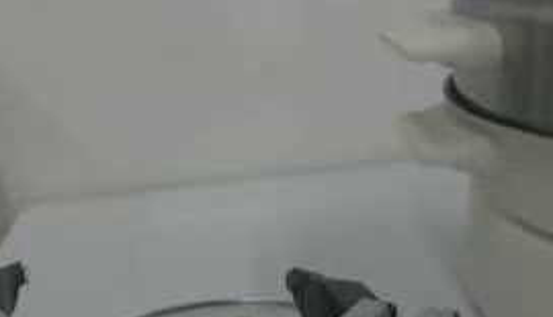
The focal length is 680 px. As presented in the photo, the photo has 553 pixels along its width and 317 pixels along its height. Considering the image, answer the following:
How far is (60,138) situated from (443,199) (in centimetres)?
38.7

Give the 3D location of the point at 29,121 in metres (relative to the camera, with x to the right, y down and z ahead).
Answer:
(-0.269, -0.039, 0.702)

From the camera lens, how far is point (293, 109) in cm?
72.4

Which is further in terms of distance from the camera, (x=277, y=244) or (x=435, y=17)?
(x=277, y=244)

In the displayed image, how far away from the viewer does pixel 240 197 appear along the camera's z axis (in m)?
0.69

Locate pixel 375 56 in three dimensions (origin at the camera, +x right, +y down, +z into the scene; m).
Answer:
(0.096, -0.104, 0.716)

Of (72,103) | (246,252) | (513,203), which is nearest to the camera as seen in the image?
(513,203)

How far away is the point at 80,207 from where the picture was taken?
697 mm

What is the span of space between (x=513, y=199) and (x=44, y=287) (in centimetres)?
35.7

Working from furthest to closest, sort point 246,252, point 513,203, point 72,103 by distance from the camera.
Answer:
point 72,103, point 246,252, point 513,203

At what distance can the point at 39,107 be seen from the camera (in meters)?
0.70

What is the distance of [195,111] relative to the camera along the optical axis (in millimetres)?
715

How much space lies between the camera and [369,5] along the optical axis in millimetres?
701

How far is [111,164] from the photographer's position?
0.72 m

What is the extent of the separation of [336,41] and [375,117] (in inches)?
3.51

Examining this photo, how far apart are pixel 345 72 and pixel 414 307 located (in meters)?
0.30

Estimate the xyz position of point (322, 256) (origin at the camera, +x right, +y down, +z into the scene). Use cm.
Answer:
(3.3, 7.8, 56.5)

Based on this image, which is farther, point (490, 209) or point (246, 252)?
point (246, 252)

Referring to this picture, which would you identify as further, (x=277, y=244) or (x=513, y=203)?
(x=277, y=244)

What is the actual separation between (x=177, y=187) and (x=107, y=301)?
0.760ft

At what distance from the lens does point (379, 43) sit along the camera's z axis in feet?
2.34

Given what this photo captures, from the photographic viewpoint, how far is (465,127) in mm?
407

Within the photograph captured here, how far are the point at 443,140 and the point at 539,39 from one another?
8.4cm
